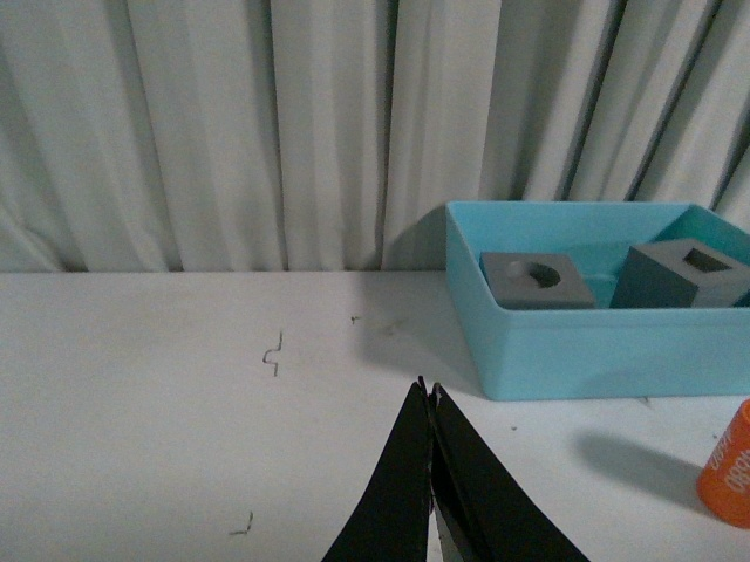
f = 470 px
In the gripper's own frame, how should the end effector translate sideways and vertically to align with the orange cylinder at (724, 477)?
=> 232 millimeters right; 203 millimeters down
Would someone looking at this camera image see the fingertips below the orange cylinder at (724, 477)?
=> no
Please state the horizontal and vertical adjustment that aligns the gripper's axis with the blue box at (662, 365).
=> 243 millimeters right; 192 millimeters down
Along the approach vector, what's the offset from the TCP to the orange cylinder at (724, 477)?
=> 133 millimeters
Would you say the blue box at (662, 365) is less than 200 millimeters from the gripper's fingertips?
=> no
